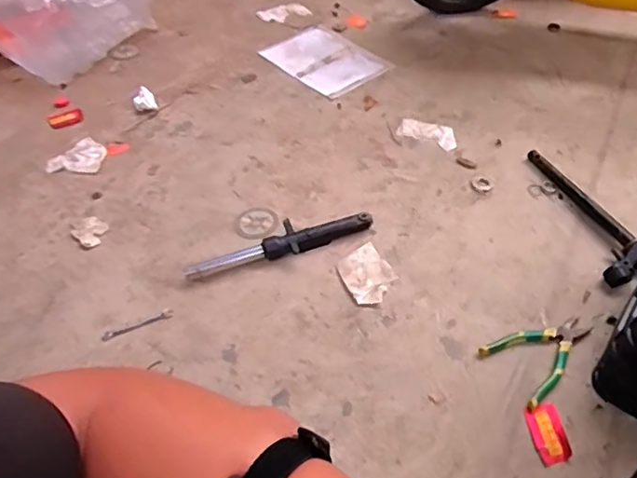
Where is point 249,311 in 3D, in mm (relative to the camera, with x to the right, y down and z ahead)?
(-121, 132, 1019)

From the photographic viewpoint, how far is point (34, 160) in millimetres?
1337

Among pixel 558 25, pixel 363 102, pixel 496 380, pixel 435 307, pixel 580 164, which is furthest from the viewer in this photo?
pixel 558 25

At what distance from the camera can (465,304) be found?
99.5 centimetres

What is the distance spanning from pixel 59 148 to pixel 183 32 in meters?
0.624

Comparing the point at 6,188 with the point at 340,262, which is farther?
the point at 6,188

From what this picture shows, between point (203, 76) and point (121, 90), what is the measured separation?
210 millimetres

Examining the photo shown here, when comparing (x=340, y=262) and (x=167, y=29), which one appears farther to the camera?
(x=167, y=29)

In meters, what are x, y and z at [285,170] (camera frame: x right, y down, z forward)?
(-0.071, -0.155, 1.298)

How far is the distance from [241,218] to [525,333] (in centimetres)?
61.4

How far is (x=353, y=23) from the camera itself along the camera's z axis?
1.792m

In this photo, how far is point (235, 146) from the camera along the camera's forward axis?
1371 millimetres

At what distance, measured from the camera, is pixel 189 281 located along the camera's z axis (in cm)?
107.1

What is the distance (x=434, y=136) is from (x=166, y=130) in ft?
2.166

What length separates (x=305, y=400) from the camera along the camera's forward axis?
0.887m

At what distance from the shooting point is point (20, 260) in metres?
1.153

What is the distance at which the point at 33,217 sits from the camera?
1227 mm

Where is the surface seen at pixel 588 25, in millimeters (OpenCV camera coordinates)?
(852, -673, 1679)

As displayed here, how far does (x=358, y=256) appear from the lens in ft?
3.586

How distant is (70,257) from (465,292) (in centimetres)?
77.0

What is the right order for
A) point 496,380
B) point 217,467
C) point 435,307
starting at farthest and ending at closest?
point 435,307 → point 496,380 → point 217,467

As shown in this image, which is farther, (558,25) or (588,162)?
(558,25)

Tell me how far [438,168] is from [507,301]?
0.406 metres
